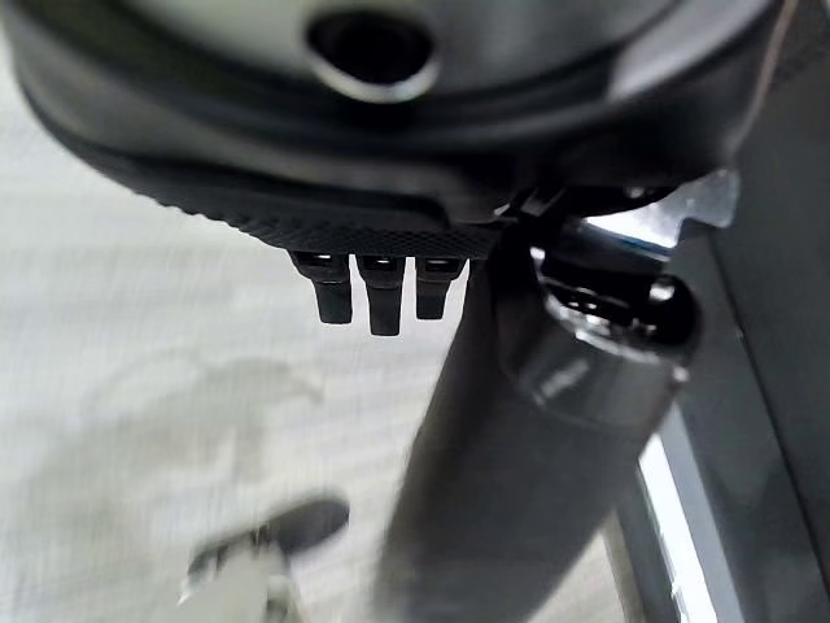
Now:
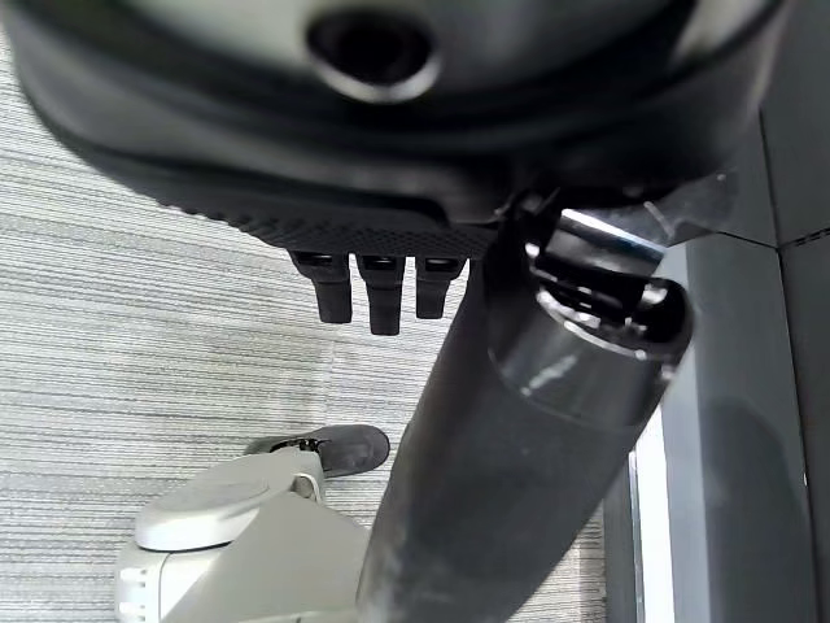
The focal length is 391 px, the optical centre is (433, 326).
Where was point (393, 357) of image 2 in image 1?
hidden
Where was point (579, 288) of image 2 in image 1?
on the gripper
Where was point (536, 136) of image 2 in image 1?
on the gripper
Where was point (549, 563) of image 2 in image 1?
on the gripper
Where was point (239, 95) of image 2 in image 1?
on the gripper
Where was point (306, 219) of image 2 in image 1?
on the gripper
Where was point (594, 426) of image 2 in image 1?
on the gripper
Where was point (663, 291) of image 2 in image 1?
on the gripper
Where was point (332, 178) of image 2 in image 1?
on the gripper
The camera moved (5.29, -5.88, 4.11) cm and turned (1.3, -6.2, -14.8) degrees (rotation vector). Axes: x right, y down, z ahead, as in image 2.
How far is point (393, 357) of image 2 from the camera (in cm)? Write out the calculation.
Match in image 1: hidden, so can't triangulate
Depth by eye ≈ 61.2 cm
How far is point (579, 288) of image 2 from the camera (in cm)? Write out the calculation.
Match in image 1: it moves with the camera, so can't triangulate
Depth by eye ≈ 6.4 cm
